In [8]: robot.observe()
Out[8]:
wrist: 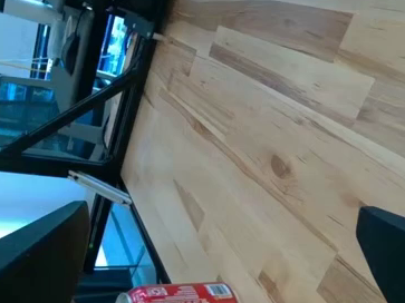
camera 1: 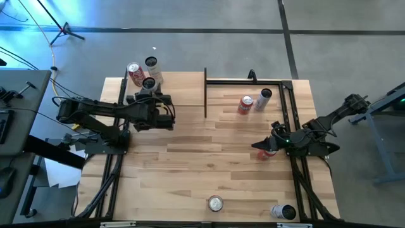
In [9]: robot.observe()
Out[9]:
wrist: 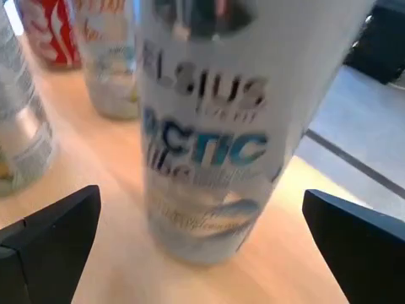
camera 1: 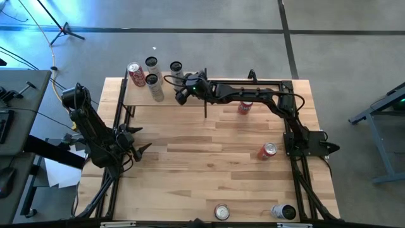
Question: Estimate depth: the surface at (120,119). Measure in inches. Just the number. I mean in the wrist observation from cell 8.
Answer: 31.8

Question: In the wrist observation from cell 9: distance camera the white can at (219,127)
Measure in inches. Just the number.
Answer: 2.9

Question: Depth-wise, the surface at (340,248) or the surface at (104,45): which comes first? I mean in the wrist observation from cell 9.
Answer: surface at (340,248)

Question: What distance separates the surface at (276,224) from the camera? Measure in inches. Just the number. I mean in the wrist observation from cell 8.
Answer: 14.2

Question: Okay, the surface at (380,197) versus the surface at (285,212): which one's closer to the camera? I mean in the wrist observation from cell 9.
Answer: surface at (285,212)

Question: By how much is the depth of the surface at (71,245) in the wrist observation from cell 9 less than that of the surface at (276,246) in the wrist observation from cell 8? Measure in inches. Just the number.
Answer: 10.9

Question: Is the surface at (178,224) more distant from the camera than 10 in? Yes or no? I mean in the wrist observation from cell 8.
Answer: yes

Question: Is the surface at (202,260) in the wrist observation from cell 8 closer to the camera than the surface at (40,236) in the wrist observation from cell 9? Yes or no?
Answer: no

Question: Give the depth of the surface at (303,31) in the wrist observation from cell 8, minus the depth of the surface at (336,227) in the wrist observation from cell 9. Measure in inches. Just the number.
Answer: 10.6

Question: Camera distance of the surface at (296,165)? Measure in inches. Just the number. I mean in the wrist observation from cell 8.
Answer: 13.7

